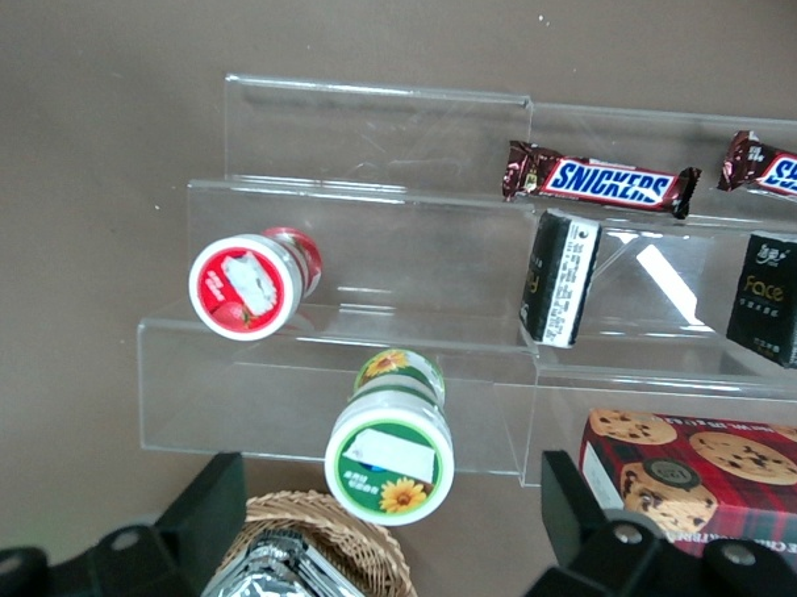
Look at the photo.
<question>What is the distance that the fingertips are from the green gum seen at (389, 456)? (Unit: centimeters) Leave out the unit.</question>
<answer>5.7</answer>
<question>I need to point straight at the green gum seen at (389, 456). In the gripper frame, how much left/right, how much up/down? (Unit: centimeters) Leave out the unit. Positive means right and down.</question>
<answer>(-0.6, 2.5)</answer>
